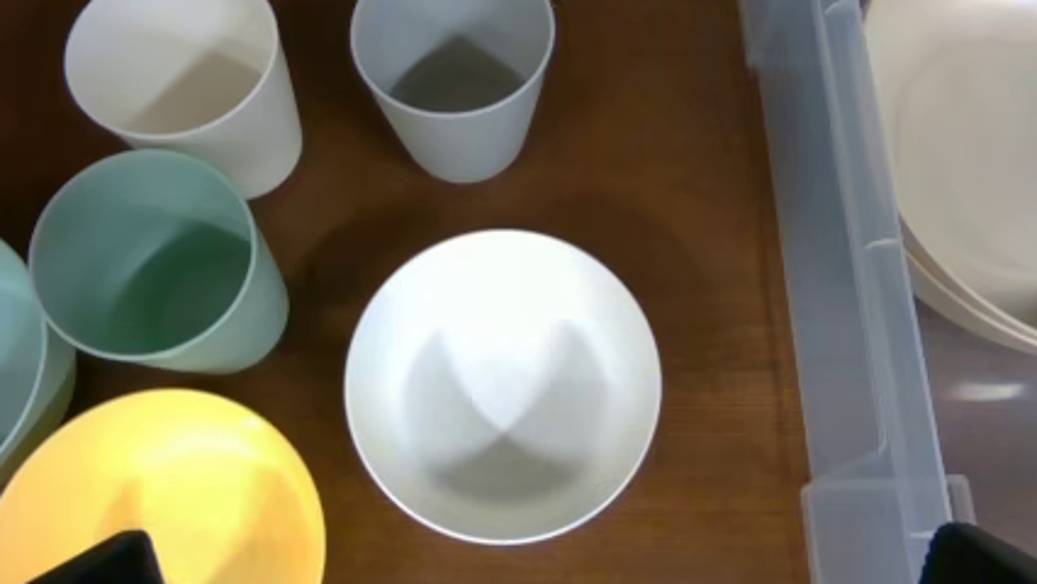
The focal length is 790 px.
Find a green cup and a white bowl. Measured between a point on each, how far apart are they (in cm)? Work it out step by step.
Green cup: pixel (149, 261), depth ~ 33.3 cm
White bowl: pixel (500, 383), depth ~ 34.5 cm
Offset across the image ~ 15.7 cm
Depth offset = 34.5 - 33.3 = 1.2 cm
Straight-line distance = sqrt(offset across the image**2 + depth offset**2) = sqrt(15.7**2 + 1.2**2) = 15.7 cm
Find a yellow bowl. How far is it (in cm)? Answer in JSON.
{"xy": [222, 521], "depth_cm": 32.1}
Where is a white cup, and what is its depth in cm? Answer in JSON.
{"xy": [188, 74], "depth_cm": 34.6}
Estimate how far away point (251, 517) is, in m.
0.321
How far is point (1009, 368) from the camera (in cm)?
35.5
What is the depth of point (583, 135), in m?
0.383
